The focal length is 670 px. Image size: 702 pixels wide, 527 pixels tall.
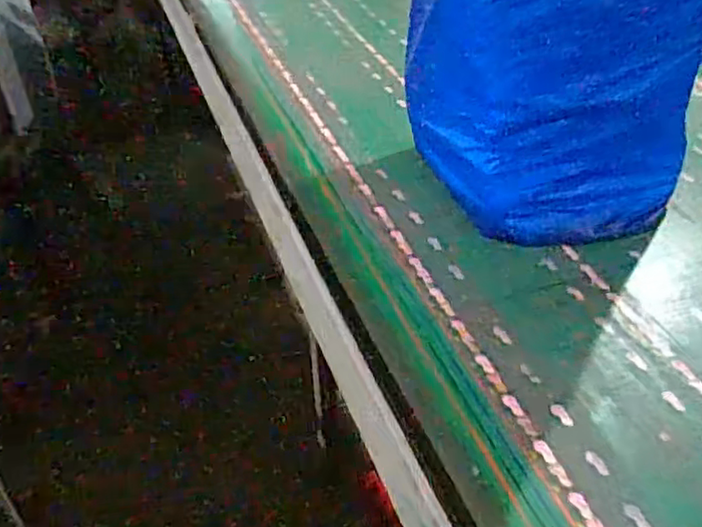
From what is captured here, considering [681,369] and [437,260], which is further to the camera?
[437,260]

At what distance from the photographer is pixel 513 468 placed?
77.6cm

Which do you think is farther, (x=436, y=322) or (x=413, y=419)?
(x=436, y=322)

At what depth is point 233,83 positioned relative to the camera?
5.569ft

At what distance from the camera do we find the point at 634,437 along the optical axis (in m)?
0.81

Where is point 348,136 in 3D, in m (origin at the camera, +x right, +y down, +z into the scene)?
(0.003, -0.267, 1.412)

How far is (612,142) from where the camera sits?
3.354 feet

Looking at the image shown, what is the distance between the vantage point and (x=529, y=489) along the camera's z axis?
753 millimetres

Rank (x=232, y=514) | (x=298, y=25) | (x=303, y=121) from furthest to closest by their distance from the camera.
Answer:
1. (x=298, y=25)
2. (x=303, y=121)
3. (x=232, y=514)

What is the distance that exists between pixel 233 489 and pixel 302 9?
169.9cm

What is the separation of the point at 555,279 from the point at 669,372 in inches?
9.44

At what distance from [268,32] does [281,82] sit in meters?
0.41

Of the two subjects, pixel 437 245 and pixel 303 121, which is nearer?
pixel 437 245

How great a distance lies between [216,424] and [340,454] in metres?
0.15

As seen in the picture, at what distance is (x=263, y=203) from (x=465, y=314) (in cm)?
46.5

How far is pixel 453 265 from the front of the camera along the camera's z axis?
42.88 inches

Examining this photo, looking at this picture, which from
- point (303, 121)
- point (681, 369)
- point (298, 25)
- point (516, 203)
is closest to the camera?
point (681, 369)

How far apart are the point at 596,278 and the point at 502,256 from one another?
0.16 m

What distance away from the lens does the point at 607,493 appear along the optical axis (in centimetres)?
75.7

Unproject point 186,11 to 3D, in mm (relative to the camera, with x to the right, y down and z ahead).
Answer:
(-497, -785, 2159)

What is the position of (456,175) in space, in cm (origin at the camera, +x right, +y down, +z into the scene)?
(18.7, -15.2, 114.0)

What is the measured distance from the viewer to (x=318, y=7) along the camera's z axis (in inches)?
84.70

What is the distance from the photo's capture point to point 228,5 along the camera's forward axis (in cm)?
215.6
